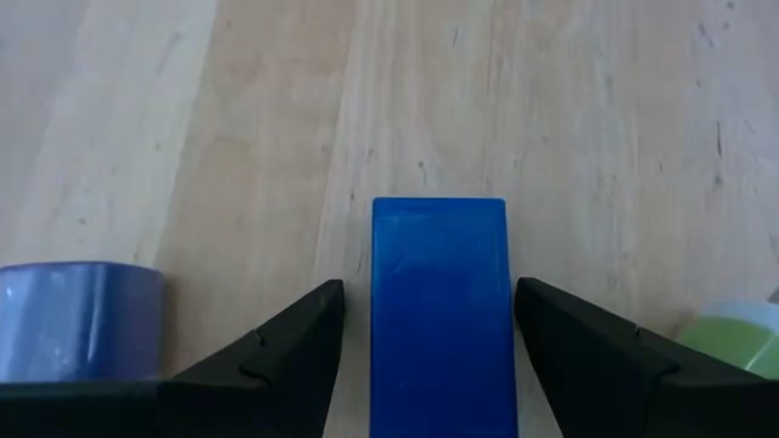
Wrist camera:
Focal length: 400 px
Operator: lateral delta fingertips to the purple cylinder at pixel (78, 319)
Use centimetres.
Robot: Left by 8 cm
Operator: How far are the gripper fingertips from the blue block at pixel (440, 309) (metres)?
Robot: 0.02 m
